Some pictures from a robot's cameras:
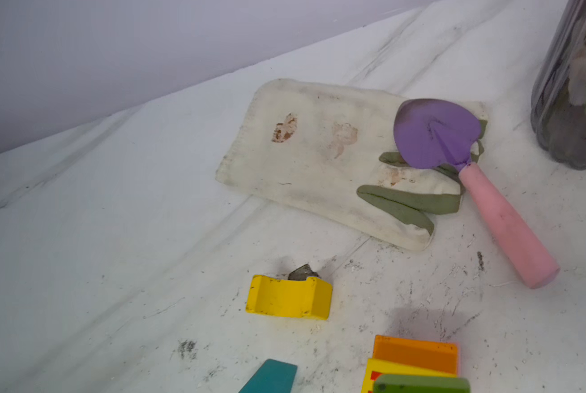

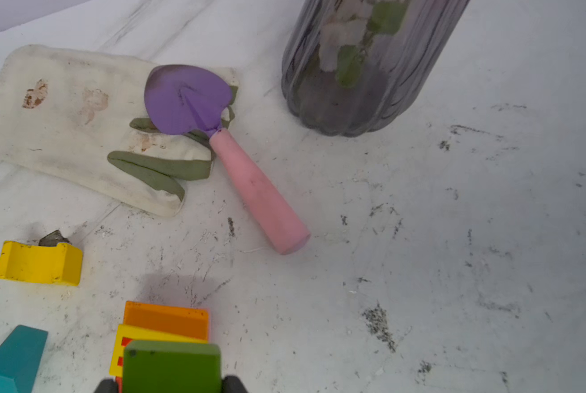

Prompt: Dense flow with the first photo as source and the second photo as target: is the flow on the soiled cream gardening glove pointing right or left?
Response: left

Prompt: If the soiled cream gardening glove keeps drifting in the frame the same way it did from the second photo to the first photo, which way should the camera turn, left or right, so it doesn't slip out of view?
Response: right

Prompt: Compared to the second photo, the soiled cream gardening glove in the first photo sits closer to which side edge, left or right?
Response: right

